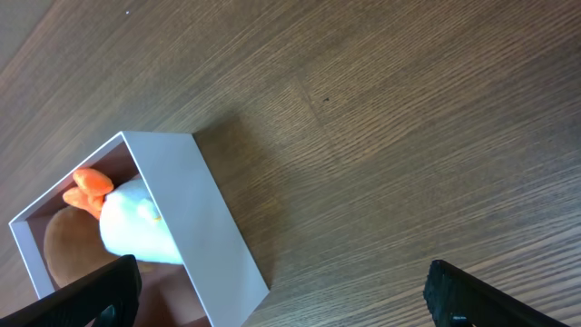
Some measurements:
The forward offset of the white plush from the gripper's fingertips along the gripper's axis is 152 mm.
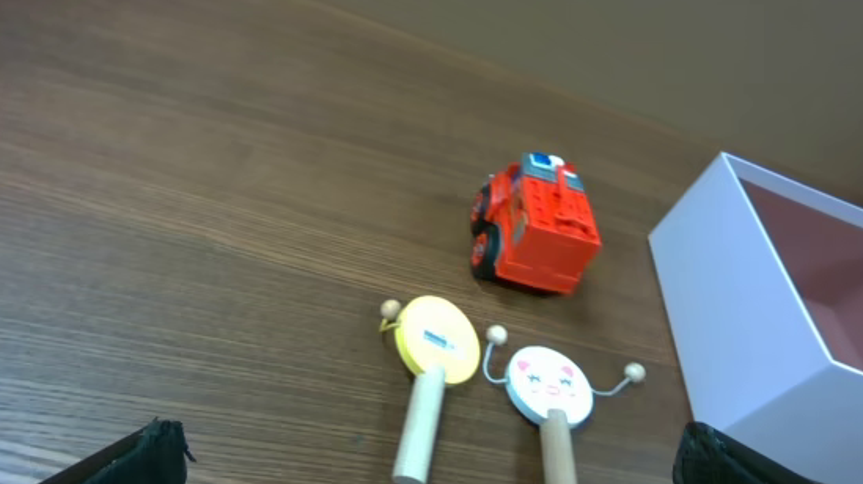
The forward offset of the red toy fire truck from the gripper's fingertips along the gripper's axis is 193 mm.
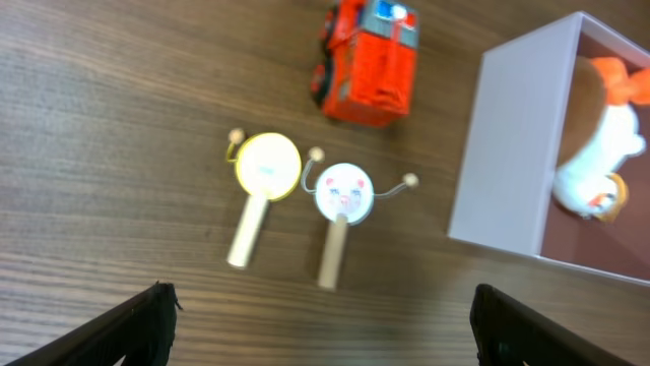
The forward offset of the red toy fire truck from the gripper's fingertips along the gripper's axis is 154 mm.
